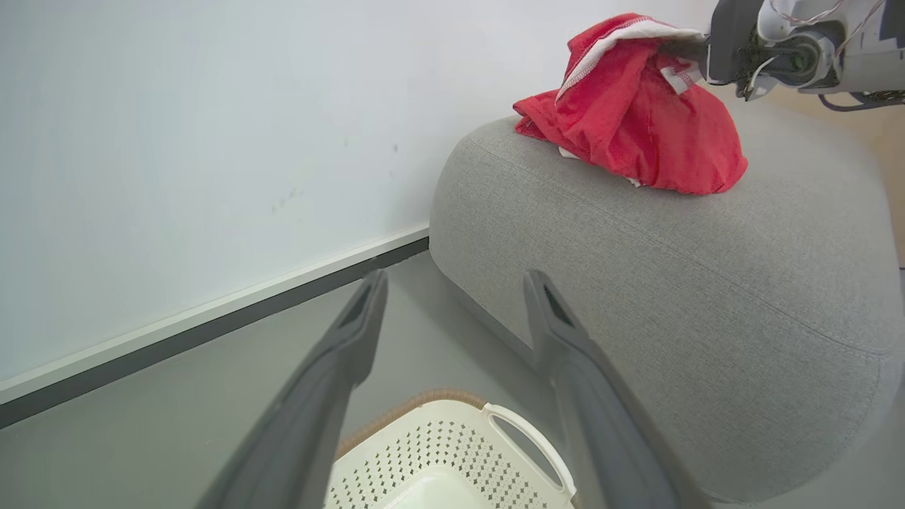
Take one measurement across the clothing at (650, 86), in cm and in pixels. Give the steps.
Real size ~ 14.0 cm
Edges: (615, 173), (675, 27)
Size in pixels = sqrt((675 - 615)**2 + (173 - 27)**2) = 158 px
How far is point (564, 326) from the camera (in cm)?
9.0
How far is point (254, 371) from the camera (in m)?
0.50
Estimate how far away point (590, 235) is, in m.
0.37
